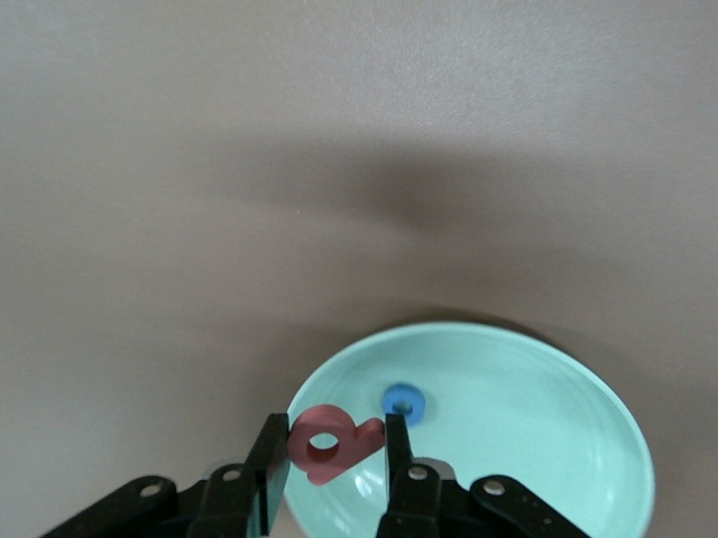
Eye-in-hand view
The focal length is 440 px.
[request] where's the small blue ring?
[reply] the blue ring is on the light green plate.
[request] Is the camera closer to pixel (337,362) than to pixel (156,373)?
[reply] Yes
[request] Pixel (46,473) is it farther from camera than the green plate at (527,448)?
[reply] Yes
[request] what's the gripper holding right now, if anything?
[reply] a red heart-shaped piece with a hole
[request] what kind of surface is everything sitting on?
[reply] a plain, smooth greyish surface
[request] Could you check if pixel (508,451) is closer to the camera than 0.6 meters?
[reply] Yes
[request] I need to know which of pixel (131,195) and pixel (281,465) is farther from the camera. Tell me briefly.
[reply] Of pixel (131,195) and pixel (281,465), the one with the larger depth is pixel (131,195).
